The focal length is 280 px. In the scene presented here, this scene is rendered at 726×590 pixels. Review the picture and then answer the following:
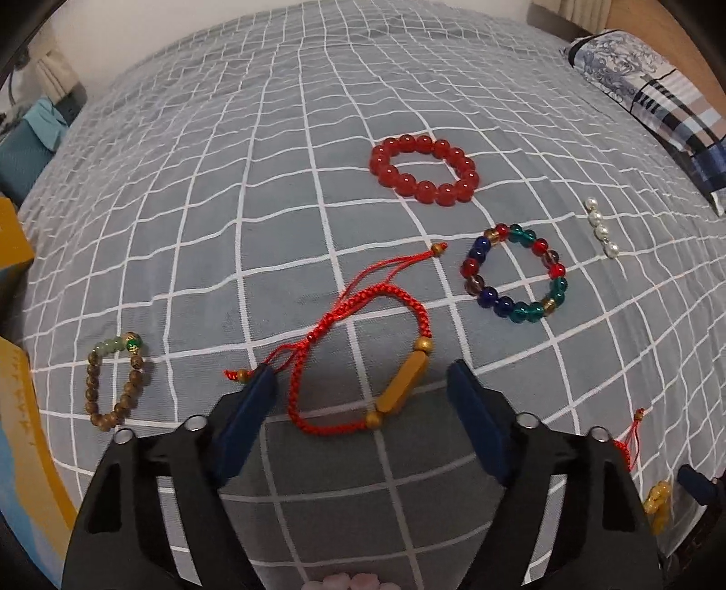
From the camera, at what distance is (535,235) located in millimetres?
144

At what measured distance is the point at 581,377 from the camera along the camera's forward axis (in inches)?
4.29

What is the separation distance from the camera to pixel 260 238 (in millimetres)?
144

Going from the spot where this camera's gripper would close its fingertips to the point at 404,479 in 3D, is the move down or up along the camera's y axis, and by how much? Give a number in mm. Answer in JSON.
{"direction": "down", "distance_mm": 38}

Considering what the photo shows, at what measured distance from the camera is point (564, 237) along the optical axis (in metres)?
0.14

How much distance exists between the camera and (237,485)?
0.309 ft

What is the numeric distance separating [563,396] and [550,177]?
16.7 centimetres

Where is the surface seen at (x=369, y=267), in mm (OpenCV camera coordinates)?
(4, -15, 134)

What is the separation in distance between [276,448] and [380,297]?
0.08 meters

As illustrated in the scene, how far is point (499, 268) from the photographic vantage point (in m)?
0.14

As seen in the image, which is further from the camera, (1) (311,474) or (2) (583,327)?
(2) (583,327)

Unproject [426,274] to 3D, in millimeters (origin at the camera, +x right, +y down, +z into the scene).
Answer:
(32, -12, 133)

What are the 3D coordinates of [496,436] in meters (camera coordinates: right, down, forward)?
(0.038, 0.039, 0.065)

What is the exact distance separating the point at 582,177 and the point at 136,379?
35.9cm

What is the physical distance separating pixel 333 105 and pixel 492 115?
0.17 m

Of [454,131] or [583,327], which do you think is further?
[454,131]

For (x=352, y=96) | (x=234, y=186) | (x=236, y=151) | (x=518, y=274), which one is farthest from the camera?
(x=352, y=96)

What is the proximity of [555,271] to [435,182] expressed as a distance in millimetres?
95

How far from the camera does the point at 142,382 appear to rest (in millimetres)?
112

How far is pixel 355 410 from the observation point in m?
0.11

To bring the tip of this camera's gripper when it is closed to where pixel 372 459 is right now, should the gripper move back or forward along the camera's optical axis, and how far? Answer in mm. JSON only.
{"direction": "back", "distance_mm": 32}

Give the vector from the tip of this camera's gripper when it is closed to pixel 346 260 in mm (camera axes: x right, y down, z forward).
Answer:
(-7, -54, 5)

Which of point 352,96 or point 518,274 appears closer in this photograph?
point 518,274

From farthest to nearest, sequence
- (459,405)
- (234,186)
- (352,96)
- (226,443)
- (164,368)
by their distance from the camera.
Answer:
(352,96) > (234,186) > (164,368) > (459,405) > (226,443)

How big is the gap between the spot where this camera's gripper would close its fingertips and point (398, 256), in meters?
0.06

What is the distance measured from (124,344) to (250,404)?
106mm

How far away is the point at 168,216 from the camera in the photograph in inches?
6.32
